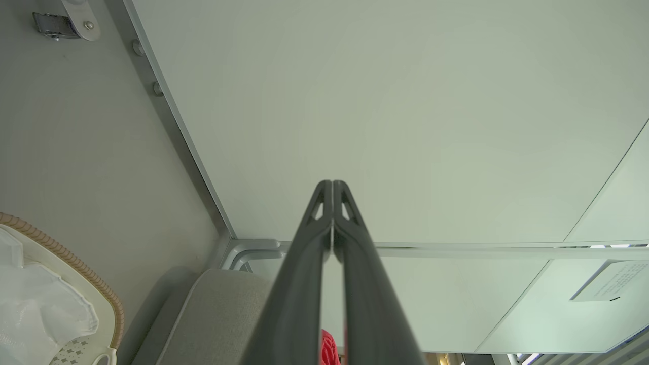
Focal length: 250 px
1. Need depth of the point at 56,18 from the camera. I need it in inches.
13.4 in.
